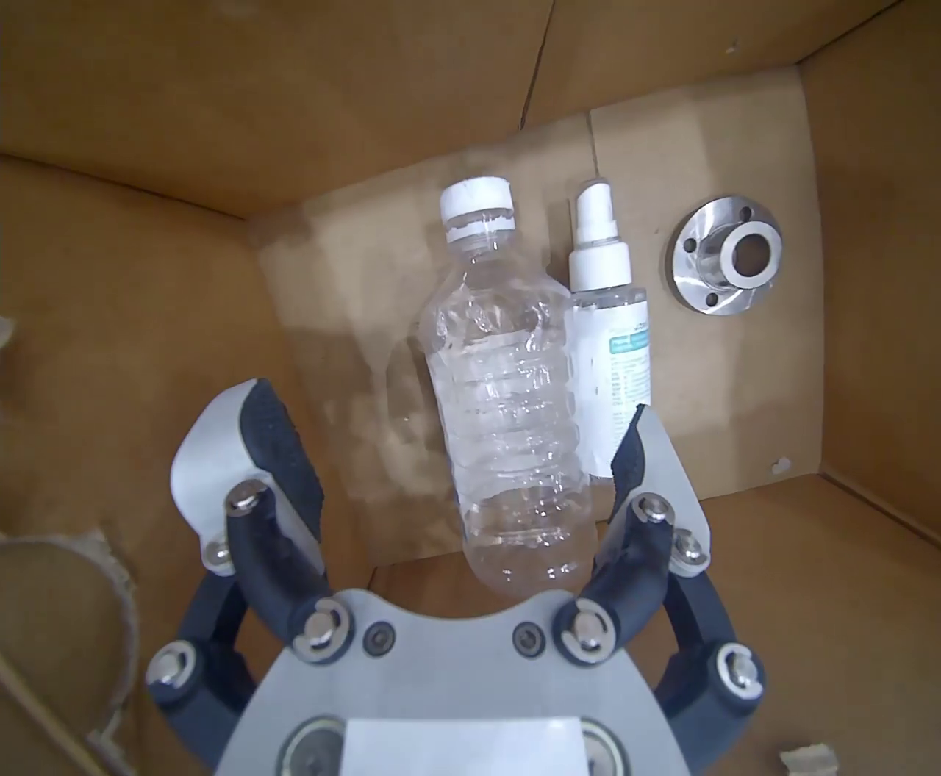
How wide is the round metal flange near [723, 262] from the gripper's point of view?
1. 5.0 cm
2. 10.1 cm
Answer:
1
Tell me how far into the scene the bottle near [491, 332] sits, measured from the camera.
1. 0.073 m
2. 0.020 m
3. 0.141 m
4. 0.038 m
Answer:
3
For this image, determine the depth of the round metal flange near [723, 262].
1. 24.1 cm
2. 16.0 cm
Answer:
2
